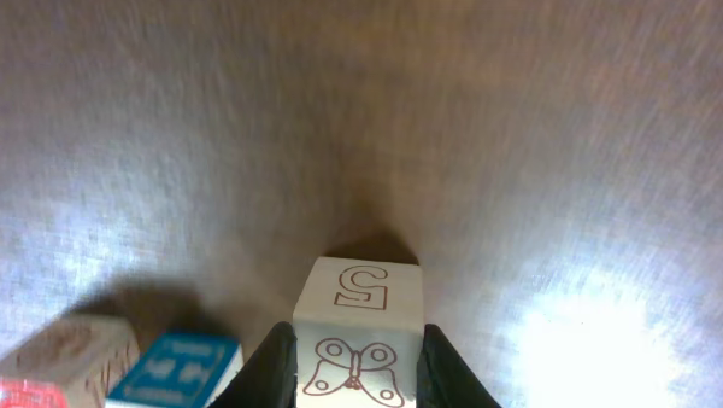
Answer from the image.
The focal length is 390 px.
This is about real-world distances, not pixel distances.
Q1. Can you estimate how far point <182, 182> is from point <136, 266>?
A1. Around 1.4in.

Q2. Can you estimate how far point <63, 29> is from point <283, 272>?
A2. It comes to 3.5in.

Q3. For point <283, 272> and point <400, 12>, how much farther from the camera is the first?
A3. I'd say 1.2in.

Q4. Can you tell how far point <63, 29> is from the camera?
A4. It's 4.0in away.

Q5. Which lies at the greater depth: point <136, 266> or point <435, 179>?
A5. Point <136, 266> is farther.

